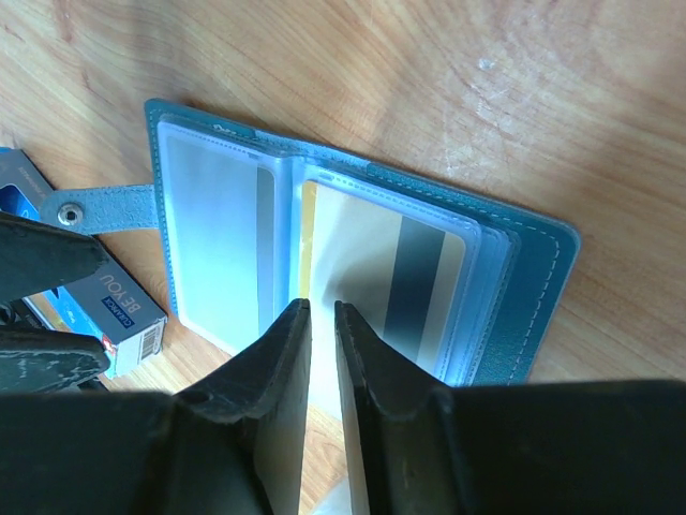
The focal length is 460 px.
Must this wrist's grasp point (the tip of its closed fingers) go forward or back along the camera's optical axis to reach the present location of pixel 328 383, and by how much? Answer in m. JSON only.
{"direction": "forward", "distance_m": 0.029}

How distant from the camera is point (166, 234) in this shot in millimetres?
196

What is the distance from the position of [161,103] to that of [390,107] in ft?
0.316

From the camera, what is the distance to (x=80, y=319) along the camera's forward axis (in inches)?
9.55

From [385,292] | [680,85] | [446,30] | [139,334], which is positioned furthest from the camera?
[139,334]

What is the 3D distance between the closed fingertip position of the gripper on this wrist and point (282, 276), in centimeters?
1.9

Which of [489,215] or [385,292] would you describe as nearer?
[489,215]

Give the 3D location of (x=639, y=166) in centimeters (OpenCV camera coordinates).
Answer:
(6.1, -1.9, 9.5)

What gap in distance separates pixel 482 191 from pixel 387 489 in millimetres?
79

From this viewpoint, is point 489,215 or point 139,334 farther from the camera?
point 139,334

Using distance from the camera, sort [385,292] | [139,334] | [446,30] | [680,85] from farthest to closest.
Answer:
[139,334] → [385,292] → [446,30] → [680,85]

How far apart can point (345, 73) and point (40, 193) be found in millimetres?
233

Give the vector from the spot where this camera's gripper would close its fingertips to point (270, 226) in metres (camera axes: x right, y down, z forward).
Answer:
(-0.014, -0.027, 0.004)

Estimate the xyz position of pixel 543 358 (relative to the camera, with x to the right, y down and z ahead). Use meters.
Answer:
(0.054, 0.027, 0.125)

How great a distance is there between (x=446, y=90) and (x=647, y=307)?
0.068 metres

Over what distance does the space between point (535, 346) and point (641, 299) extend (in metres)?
0.027

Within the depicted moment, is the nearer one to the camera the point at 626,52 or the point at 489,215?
the point at 626,52

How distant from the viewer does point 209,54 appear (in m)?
0.156

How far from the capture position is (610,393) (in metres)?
0.034

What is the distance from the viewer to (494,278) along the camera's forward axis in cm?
11.7

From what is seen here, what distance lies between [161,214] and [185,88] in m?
0.055

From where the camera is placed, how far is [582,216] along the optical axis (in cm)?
10.6

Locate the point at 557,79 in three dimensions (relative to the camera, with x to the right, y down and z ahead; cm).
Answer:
(4.5, -3.8, 9.8)

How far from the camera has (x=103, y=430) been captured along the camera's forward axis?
32 millimetres

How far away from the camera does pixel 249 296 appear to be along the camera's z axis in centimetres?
17.5

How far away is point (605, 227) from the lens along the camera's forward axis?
0.104 metres

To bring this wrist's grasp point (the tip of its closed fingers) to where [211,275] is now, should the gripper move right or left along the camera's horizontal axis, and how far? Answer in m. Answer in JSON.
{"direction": "left", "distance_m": 0.043}
